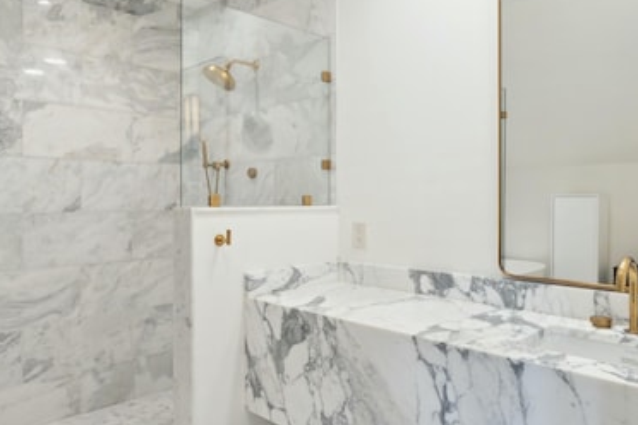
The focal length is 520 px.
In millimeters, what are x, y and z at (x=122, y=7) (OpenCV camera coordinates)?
(-1142, -1194, 2964)

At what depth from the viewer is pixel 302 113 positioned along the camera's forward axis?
2.42m

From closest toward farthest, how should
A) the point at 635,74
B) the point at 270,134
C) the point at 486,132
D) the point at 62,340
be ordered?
the point at 635,74
the point at 486,132
the point at 270,134
the point at 62,340

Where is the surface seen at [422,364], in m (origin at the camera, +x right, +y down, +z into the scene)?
(0.29, 0.42, 1.47)

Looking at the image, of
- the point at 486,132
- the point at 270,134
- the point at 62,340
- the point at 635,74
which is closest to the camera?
the point at 635,74

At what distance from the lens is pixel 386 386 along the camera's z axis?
5.10ft

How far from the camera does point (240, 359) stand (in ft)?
6.74

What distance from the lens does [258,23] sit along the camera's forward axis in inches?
90.9

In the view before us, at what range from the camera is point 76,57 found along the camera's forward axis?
2.79m

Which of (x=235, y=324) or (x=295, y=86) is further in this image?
(x=295, y=86)

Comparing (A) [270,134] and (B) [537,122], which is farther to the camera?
(A) [270,134]

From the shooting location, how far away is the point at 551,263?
1.72 metres

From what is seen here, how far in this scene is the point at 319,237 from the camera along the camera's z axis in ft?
7.60

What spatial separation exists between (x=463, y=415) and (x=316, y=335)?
1.82 feet

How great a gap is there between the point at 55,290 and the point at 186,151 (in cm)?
119

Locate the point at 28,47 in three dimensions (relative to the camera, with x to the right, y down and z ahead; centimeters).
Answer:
(-149, -85, 263)

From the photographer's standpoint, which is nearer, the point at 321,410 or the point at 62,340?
the point at 321,410

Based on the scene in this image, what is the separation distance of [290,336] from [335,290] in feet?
1.27

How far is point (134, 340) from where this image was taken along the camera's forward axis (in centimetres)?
304

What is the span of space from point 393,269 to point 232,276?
67cm

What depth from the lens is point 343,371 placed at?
1672mm

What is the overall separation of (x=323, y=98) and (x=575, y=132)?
116 cm

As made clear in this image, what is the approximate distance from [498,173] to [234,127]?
1.11 m
